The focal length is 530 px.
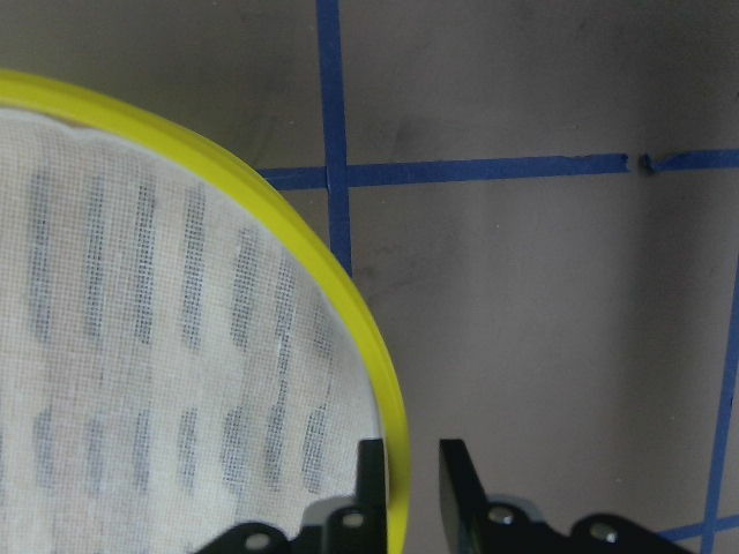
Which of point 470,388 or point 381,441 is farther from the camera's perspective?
point 470,388

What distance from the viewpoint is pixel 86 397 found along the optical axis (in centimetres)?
17.2

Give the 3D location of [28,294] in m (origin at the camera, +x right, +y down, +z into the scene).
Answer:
(-0.105, 0.006, 0.160)

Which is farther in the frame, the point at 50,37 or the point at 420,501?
the point at 420,501

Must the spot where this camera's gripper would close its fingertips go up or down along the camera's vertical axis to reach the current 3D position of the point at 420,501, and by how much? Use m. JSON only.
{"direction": "down", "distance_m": 0.069}

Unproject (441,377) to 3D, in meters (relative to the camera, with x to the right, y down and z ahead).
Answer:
(0.035, 0.056, 0.287)

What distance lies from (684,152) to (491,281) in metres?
0.127

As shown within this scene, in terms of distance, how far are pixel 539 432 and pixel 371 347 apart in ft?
0.669

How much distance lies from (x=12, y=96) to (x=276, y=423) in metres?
0.118

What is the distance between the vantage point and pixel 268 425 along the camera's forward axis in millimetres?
178

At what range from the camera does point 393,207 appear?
26.0cm

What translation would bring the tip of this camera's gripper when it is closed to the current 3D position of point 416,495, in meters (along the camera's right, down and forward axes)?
(0.012, 0.065, 0.140)

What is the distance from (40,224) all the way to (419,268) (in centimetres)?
16.7

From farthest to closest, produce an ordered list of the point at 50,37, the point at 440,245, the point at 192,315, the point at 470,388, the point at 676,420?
the point at 676,420 → the point at 470,388 → the point at 440,245 → the point at 50,37 → the point at 192,315

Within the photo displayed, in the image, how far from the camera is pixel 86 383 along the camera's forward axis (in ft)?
0.560

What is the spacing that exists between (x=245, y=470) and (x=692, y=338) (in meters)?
0.270

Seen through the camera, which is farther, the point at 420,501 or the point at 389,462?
the point at 420,501

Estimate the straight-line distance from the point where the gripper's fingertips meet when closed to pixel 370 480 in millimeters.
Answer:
31

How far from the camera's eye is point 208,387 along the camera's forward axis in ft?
0.577

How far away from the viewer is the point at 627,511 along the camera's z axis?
33.5 cm

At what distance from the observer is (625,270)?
296 mm

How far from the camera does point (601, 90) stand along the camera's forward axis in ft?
0.887

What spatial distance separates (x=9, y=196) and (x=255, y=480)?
4.56 inches

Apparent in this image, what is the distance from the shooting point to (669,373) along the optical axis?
0.319 meters

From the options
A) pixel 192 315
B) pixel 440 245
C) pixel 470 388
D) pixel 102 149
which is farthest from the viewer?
pixel 470 388

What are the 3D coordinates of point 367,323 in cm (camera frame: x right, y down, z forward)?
(-0.2, 1.3, 14.1)

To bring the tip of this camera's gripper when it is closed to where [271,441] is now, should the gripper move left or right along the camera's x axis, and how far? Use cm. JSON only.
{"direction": "left", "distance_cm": 4.6}
